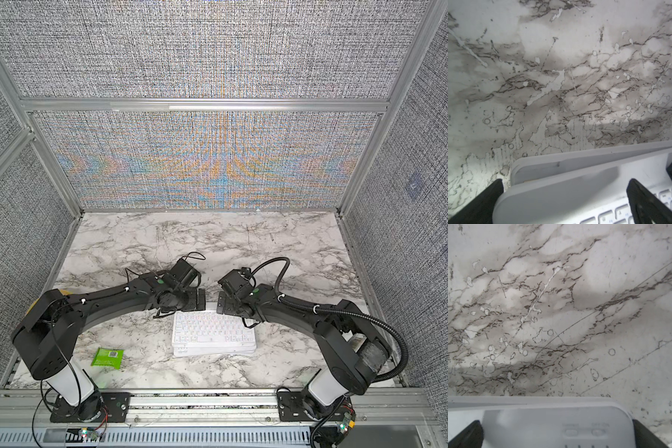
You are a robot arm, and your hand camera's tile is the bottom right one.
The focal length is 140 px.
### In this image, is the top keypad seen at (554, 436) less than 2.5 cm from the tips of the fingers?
yes

